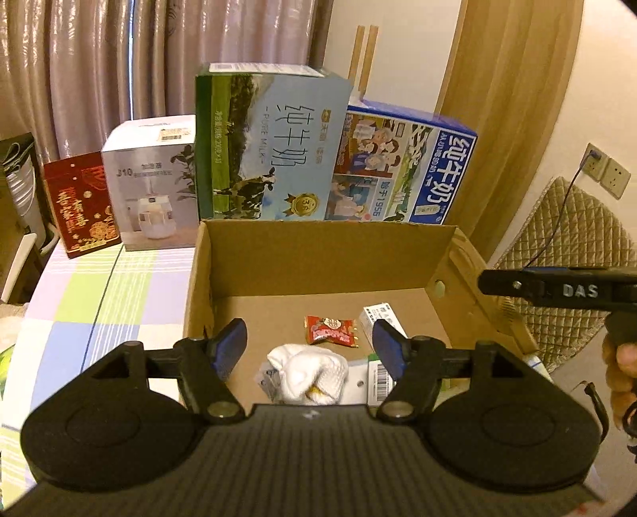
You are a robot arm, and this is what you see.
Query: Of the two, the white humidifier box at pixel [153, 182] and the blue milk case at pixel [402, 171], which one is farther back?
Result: the blue milk case
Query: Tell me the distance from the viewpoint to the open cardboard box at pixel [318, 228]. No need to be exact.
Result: 34 centimeters
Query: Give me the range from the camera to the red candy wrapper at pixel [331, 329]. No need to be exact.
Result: 37 centimeters
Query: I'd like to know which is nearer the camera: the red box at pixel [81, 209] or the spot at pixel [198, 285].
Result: the spot at pixel [198, 285]
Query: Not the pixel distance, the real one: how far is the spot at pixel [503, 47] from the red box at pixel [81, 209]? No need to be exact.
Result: 88 centimeters
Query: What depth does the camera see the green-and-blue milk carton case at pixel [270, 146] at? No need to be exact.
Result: 38 centimeters
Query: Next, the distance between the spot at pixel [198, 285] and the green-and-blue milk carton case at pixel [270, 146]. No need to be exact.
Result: 22 centimeters
